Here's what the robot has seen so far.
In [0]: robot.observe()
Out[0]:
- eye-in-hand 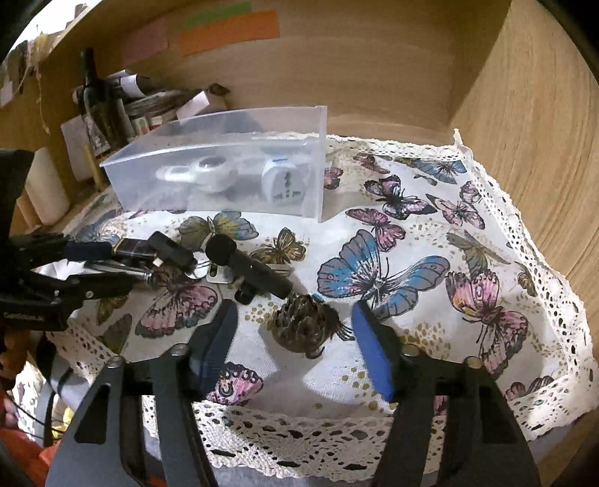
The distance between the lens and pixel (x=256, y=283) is 0.140 meters.
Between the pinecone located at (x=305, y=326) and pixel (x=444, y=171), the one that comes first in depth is the pinecone located at (x=305, y=326).
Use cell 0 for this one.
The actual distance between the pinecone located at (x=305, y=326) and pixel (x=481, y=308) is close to 0.123 meters.
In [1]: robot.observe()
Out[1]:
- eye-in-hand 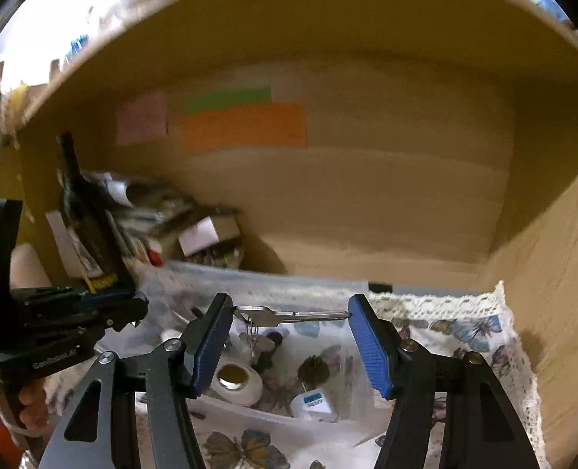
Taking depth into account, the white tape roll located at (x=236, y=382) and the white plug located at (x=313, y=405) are 0.071 meters apart.
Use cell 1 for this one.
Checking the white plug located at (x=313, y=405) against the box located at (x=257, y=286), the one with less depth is the white plug.
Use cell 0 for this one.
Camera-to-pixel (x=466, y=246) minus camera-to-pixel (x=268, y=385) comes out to 0.042 meters.
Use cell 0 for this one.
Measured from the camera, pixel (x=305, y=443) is 0.076 meters away.
